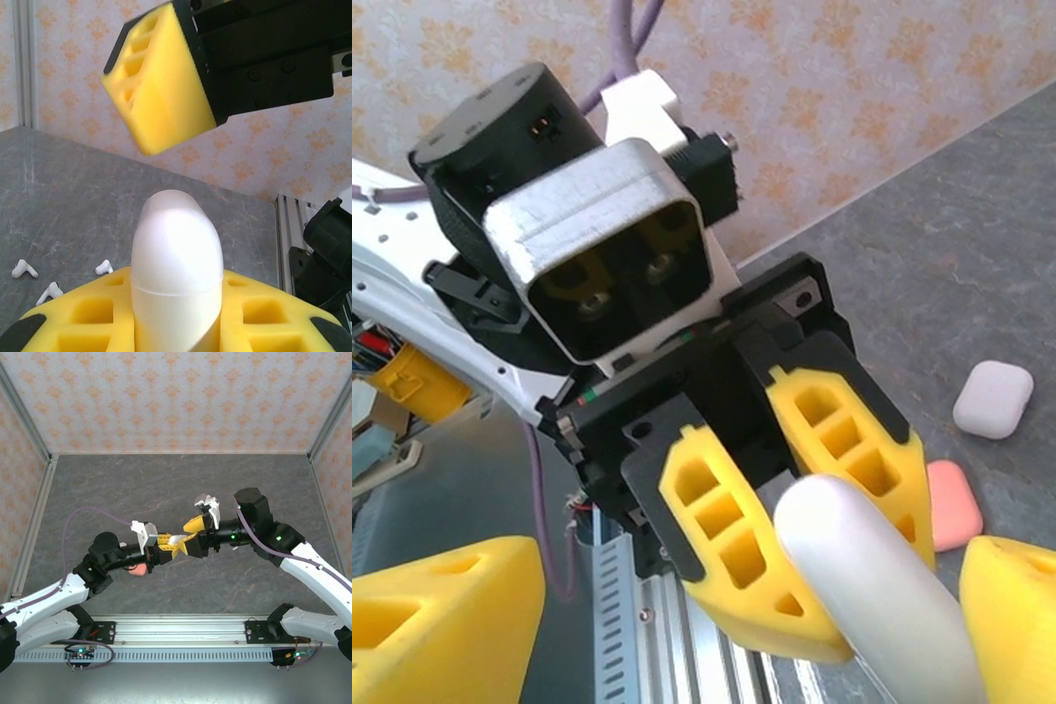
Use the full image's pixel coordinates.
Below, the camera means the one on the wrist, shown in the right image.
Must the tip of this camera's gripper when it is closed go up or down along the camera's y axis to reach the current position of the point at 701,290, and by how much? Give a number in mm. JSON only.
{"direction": "up", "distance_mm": 50}

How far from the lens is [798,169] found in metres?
0.716

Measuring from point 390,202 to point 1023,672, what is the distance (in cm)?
34.2

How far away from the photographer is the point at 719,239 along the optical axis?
76.4cm

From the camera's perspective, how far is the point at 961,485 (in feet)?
1.211

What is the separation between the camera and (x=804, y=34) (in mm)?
617

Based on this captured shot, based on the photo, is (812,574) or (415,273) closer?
(812,574)

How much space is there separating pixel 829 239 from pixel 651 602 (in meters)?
0.414

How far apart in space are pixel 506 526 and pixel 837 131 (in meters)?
0.593

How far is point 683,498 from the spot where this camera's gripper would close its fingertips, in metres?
0.054

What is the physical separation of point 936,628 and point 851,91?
68.0 cm

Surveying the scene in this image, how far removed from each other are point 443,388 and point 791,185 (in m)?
0.554

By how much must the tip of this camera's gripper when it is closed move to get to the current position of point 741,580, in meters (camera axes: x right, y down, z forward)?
(0.001, 0.020, 0.042)

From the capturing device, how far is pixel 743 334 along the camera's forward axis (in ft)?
0.550

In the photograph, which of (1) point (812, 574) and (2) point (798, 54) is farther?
(2) point (798, 54)

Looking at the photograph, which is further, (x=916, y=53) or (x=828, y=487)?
(x=916, y=53)

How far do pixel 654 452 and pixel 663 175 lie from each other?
71mm

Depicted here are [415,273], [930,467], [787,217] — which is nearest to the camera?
[415,273]

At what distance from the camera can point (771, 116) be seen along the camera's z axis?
0.668 meters

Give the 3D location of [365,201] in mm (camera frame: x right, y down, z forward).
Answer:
(-179, -80, 316)

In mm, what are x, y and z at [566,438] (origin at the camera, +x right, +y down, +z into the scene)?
(-41, 26, 177)

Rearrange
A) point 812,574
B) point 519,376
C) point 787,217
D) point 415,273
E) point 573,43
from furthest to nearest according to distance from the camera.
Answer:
point 787,217 > point 573,43 > point 519,376 > point 415,273 > point 812,574

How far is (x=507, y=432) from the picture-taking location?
2.440 feet

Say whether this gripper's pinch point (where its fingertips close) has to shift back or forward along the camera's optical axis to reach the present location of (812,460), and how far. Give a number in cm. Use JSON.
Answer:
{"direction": "forward", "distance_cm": 5.2}

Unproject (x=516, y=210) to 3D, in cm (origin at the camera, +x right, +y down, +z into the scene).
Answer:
(-3.9, -3.0, 12.4)

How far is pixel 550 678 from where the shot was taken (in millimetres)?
481

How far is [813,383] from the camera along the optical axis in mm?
153
